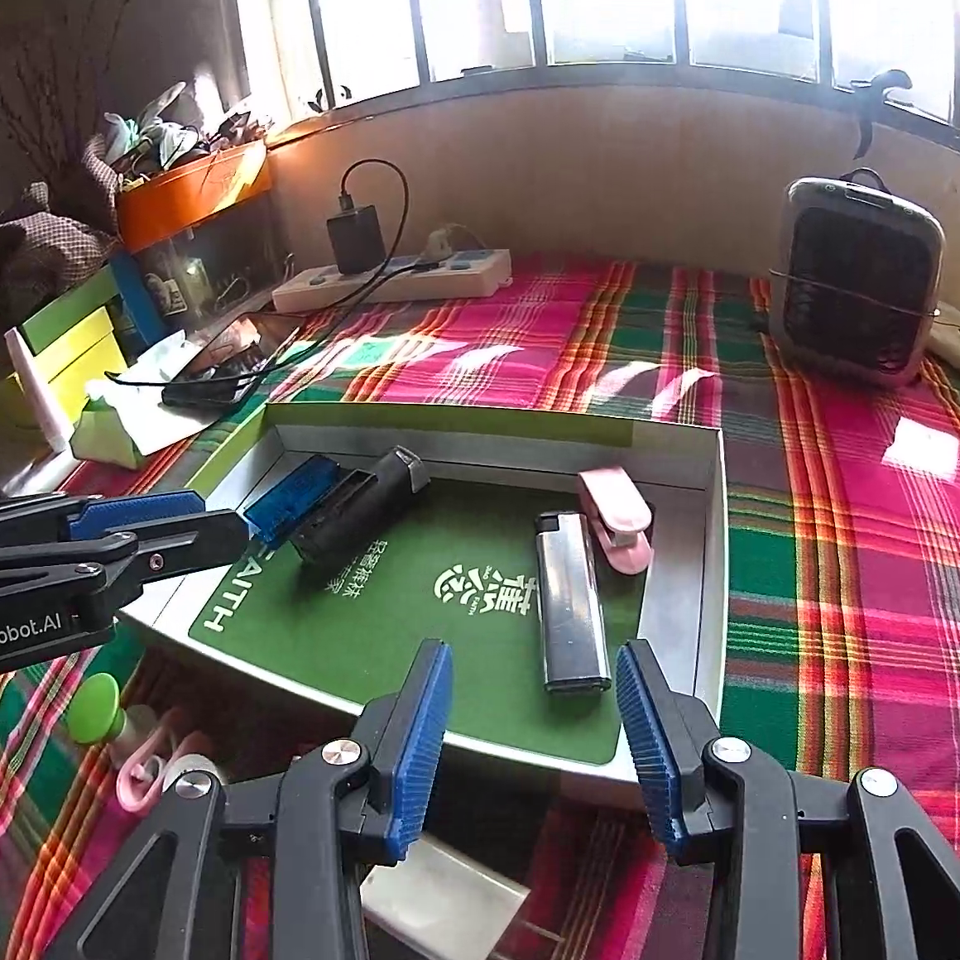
<question>I'm trying to figure out the layout here. Is the white power strip on the left or the right of the pink clip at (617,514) in the photo?</question>
<answer>Left</answer>
<question>If the gripper picked up the silver lighter, would it bring it closer to the camera or farther from the camera to place it at the white power strip?</question>
<answer>Farther</answer>
<question>For the silver lighter to reach the white power strip, which vertical direction in the image does it need to move?</question>
<answer>Up</answer>
<question>camera frame: the location of the pink clip at (617,514) relative to the silver lighter at (567,585), as left/right, up/down, forward/back distances? In metres, please.</question>
<answer>Right by 0.019 m, up by 0.026 m, forward by 0.002 m</answer>
<question>Is the silver lighter under 0.01 m wide? Reply YES or NO.</question>
<answer>NO</answer>
